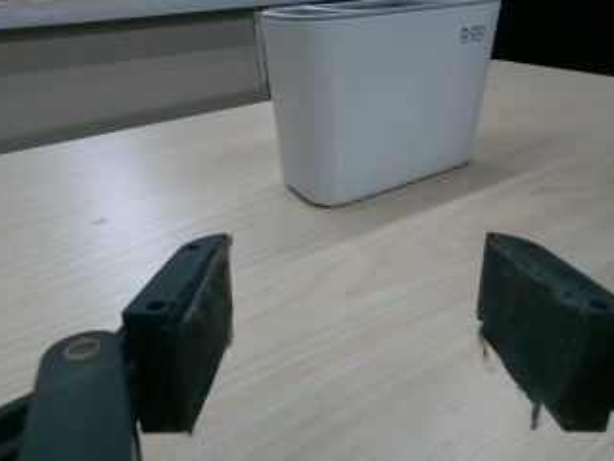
The holder at (377, 97) is how far from the camera, in centimeters? Reply in plain English.
It's roughly 23.9 cm from the lens.
The surface at (588, 314) is how far from the camera, in centimeters? Reply in plain English.
It's roughly 6.5 cm from the lens.
The surface at (102, 93) is how far from the camera, in centimeters? Reply in plain English.
It's roughly 134.1 cm from the lens.
